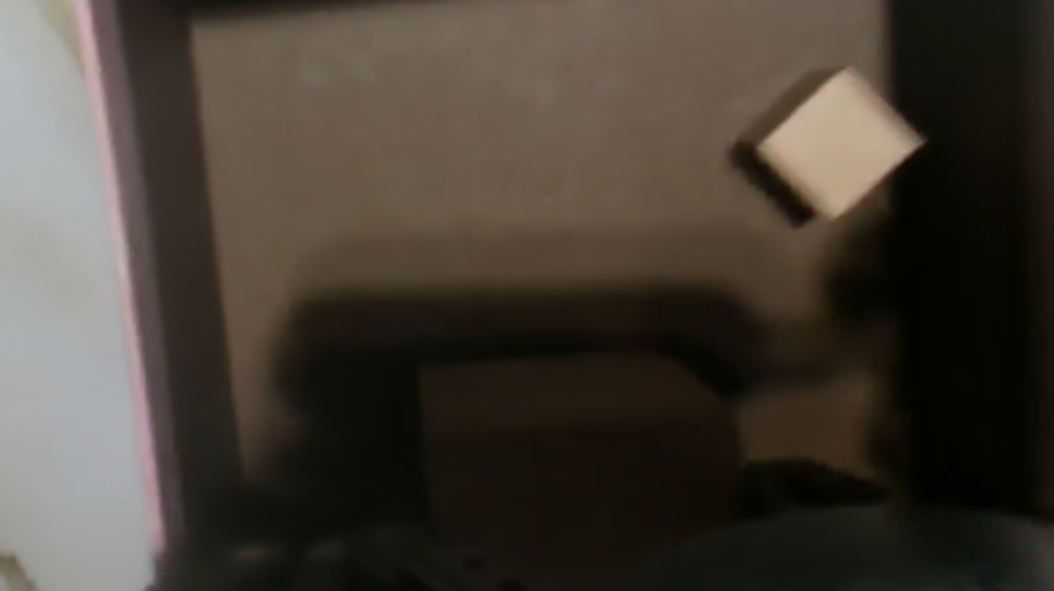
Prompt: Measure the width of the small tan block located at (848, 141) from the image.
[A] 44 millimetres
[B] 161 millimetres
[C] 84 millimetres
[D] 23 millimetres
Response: [D] 23 millimetres

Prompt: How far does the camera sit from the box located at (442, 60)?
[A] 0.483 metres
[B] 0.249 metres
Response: [B] 0.249 metres

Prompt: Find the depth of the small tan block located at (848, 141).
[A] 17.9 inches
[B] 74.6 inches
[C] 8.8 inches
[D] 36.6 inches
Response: [C] 8.8 inches

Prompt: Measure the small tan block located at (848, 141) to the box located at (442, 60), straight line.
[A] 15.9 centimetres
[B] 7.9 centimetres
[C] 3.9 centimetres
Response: [B] 7.9 centimetres

